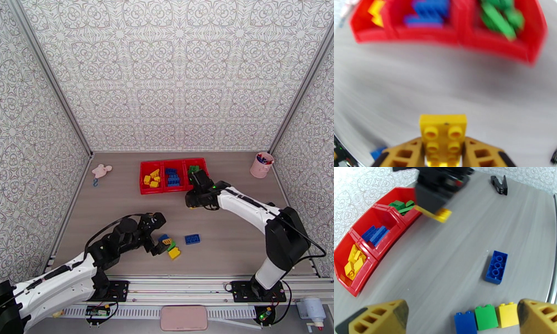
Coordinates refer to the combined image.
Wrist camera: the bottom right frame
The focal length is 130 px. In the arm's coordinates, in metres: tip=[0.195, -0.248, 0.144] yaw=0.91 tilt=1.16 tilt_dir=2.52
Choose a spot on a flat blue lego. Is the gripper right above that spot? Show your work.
Flat blue lego: at (496, 267)
Spot straight below the gripper: (466, 321)
Error right in the picture ≈ 0.060 m
Error up in the picture ≈ 0.100 m
Picture right, in the arm's axes = (cos(yaw), sin(yaw)) = (cos(0.91), sin(0.91)) = (0.614, 0.790)
Picture up, in the arm's axes = (-sin(yaw), cos(yaw)) = (-0.790, 0.614)
Move = error right × picture right + error up × picture up = 0.060 × (0.614, 0.790) + 0.100 × (-0.790, 0.614) = (-0.042, 0.109) m
New position = tip + move = (0.195, -0.248) + (-0.042, 0.109) = (0.153, -0.139) m
Length of the move = √((-0.042)² + 0.109²) = 0.117 m
Lined up (within 0.02 m)? 0.117 ≥ 0.02, so no
